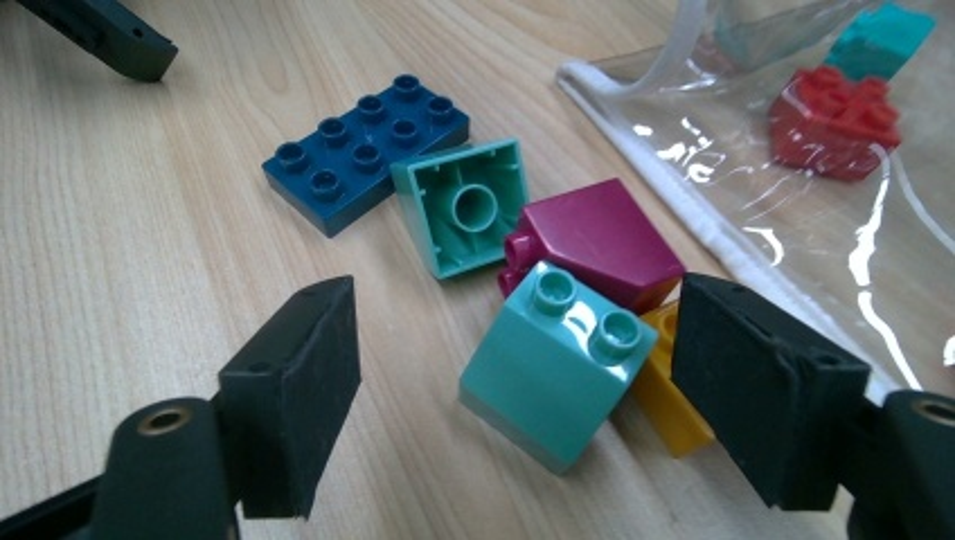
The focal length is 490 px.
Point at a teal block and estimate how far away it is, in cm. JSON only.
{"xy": [566, 347], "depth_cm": 10.2}
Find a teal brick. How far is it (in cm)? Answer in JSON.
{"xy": [879, 39], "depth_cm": 17.4}
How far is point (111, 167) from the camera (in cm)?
16.0
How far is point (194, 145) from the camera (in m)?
0.167
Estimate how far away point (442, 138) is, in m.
0.163
